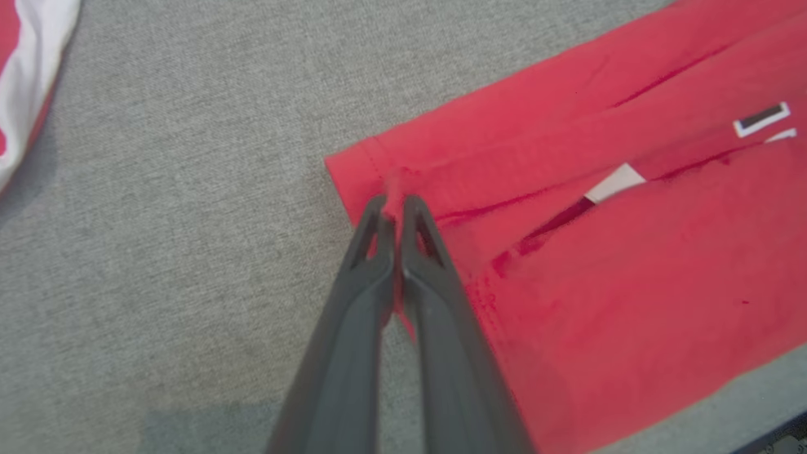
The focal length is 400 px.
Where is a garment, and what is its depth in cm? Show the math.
Pixel: (726, 122)
Edges: (626, 24), (781, 353)
Size in the image = √((781 - 626)² + (353 - 24)²) = 364 px
Physical size ≈ 13.7 cm
Distance from the camera = focal length × physical size / size in the image = 400 × 13.7 / 364 = 15.1 cm
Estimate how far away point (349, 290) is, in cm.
7.3
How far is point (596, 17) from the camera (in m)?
0.157
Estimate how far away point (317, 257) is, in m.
0.134
